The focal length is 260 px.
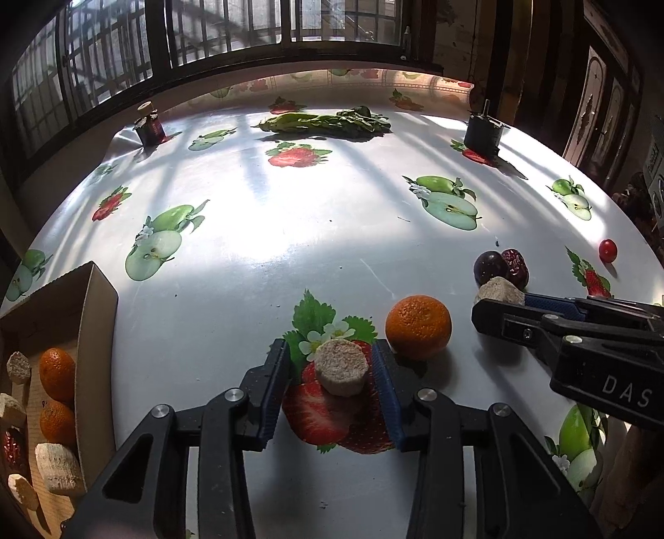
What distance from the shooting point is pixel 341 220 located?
19.1cm

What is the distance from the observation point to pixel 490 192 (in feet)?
0.767

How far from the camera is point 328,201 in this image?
208 millimetres

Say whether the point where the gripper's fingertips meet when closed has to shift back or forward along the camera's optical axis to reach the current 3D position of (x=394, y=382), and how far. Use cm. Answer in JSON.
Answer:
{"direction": "back", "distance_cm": 4.4}

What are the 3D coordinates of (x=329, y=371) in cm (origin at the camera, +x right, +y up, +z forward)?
(-0.1, -4.0, 10.7)

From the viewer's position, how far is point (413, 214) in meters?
0.197

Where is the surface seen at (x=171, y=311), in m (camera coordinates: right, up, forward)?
(-0.103, -0.021, 0.141)

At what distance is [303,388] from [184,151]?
15.21 inches

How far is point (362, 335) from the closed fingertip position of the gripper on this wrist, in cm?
1.8

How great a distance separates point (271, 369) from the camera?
0.098 meters

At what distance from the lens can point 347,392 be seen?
0.353ft

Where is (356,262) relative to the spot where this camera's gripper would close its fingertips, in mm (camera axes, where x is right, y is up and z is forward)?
(17, 46, 34)

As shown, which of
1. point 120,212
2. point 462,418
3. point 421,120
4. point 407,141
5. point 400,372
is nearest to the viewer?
point 462,418

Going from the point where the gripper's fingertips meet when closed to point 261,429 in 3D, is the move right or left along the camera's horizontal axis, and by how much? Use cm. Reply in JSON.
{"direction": "left", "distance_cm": 2.2}

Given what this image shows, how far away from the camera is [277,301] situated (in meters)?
0.146

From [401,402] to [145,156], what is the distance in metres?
0.524

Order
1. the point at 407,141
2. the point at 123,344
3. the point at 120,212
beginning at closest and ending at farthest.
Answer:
the point at 123,344, the point at 120,212, the point at 407,141

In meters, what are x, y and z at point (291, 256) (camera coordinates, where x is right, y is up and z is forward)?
(-0.026, 0.015, 0.168)

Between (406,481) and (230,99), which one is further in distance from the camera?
(230,99)

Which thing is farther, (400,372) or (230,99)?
(230,99)

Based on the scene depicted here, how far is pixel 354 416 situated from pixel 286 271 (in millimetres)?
96

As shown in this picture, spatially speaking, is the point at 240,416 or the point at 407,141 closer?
the point at 240,416

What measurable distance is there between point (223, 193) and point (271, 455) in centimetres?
22.1

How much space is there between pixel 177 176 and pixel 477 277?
0.334 metres

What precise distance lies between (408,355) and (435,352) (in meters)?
0.014

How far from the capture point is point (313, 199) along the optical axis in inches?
8.22

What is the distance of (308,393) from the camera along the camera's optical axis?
0.113 meters
